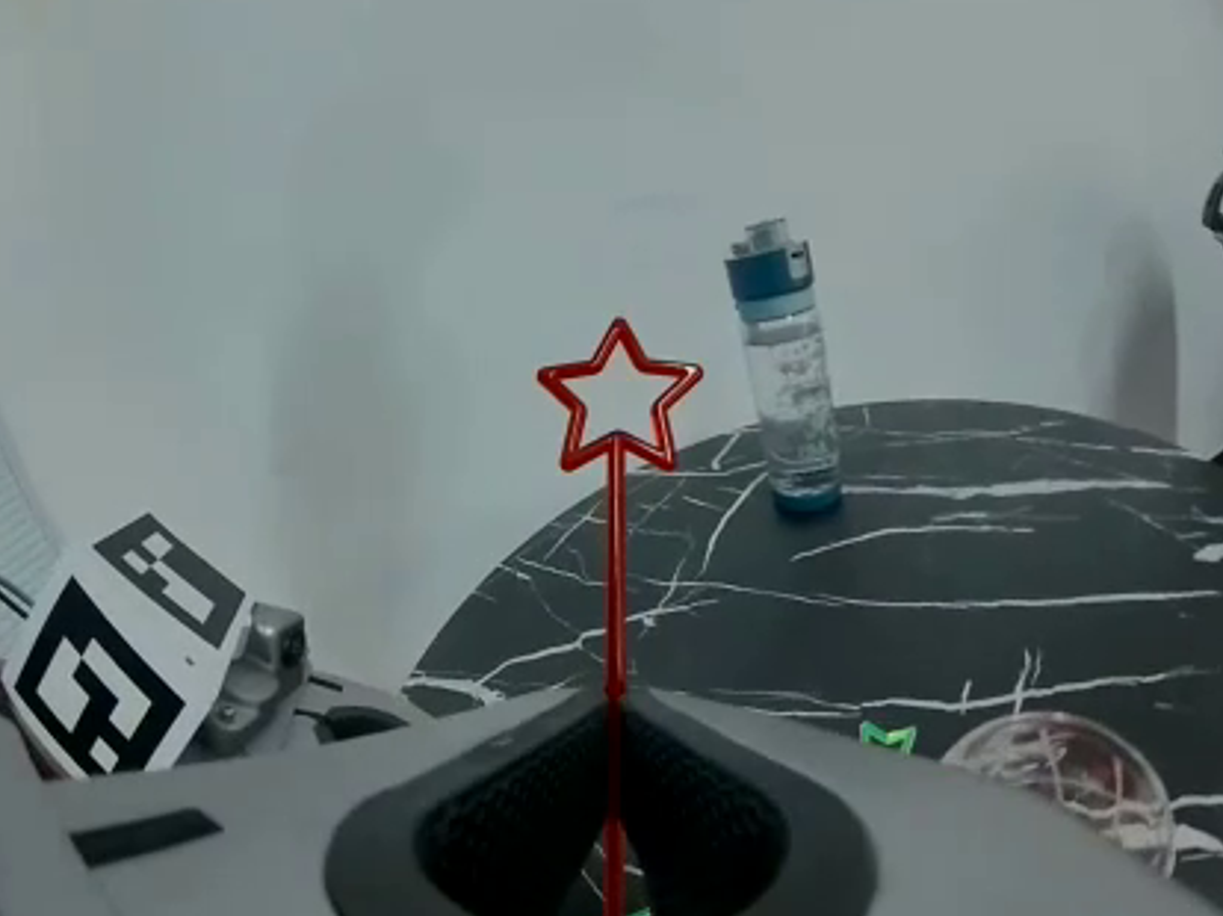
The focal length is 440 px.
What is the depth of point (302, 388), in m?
0.618
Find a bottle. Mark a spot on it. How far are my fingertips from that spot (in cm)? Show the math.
Where the fingertips would meet: at (596, 678), depth ≈ 10.7 cm
Bottle: at (766, 267), depth ≈ 31.5 cm
Ahead = object depth − fingertip depth = 31.5 − 10.7 = 20.8 cm
Right of the fingertips ≈ 11.6 cm
Down from the fingertips ≈ -20.7 cm
Distance = √(ahead² + right² + down²) = √(20.8² + 11.6² + (-20.7)²) = 31.6 cm
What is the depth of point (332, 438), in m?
0.646
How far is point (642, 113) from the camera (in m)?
0.532
